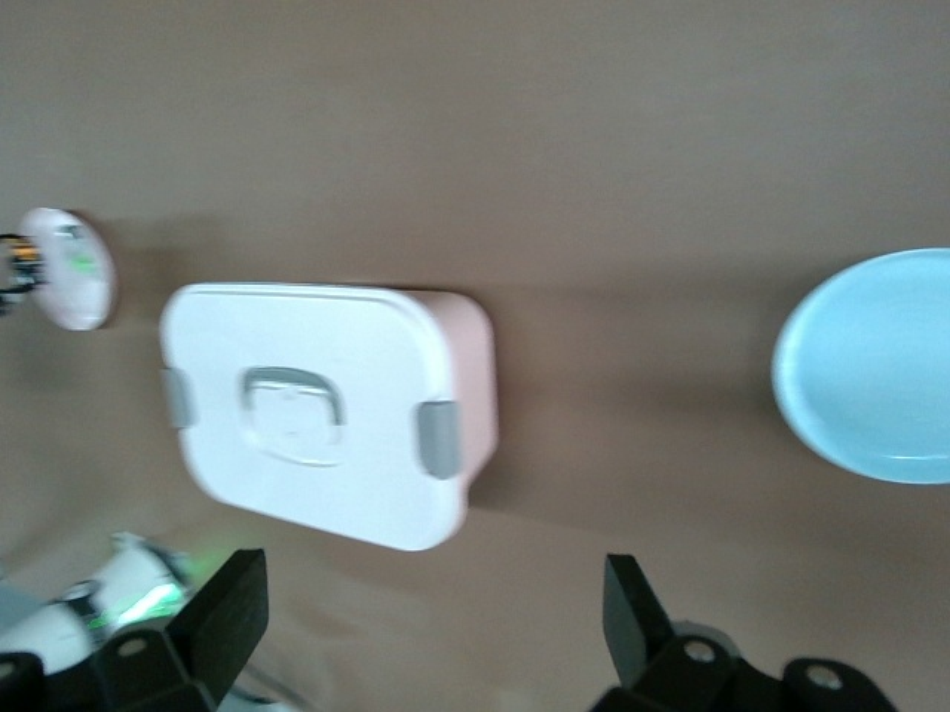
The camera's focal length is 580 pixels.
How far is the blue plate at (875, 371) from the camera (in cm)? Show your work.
Physical size ~ 17.0 cm
Edge pixels: (860, 263), (860, 473)
Size in the image = 473 - 263 = 210 px
Distance from the camera = focal length * physical size / size in the image = 580 * 17.0 / 210 = 47.0 cm
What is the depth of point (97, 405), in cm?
96.7
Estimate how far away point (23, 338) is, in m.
1.010
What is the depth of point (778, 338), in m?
0.479
